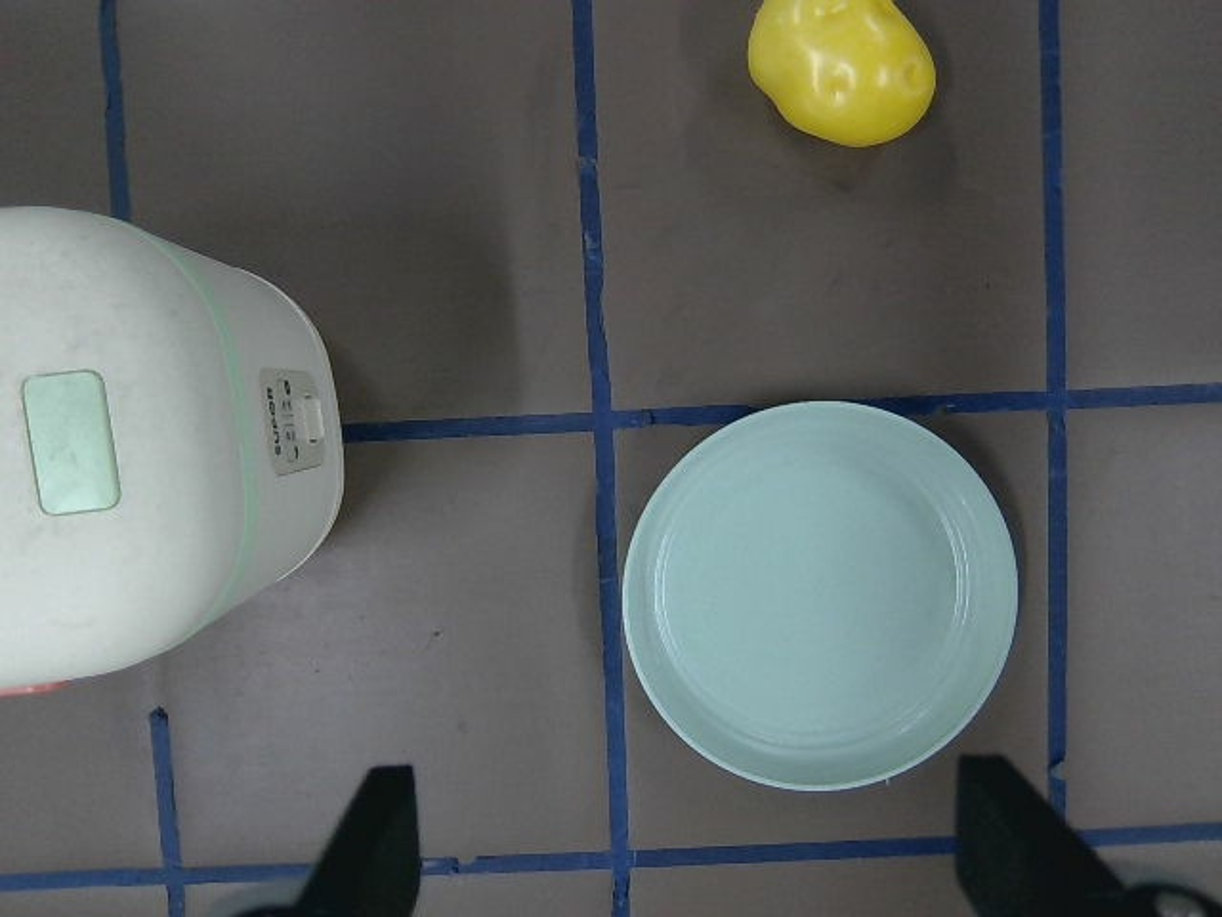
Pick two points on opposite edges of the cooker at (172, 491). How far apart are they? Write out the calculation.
True size ≈ 14.5 cm
Opposite edges: (172, 243), (172, 648)
Size in pixels = 648 − 243 = 405 px
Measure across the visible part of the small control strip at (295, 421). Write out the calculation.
True size ≈ 4.2 cm
Opposite edges: (288, 371), (303, 471)
Size in pixels = √((303 − 288)² + (471 − 371)²) = 101 px
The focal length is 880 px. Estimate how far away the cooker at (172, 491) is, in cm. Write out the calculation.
Distance = focal length × true size ÷ size in pixels = 880 × 14.5 ÷ 405 = 31.5 cm
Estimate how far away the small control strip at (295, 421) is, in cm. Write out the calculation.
Distance = focal length × true size ÷ size in pixels = 880 × 4.2 ÷ 101 = 36.6 cm
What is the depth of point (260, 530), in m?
0.33
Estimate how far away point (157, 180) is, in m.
0.46
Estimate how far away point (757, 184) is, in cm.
45.3
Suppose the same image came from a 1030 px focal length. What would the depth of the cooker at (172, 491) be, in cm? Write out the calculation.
Distance = focal length × true size ÷ size in pixels = 1030 × 14.5 ÷ 405 = 36.9 cm
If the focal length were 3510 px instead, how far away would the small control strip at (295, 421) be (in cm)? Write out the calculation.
Distance = focal length × true size ÷ size in pixels = 3510 × 4.2 ÷ 101 = 146.0 cm
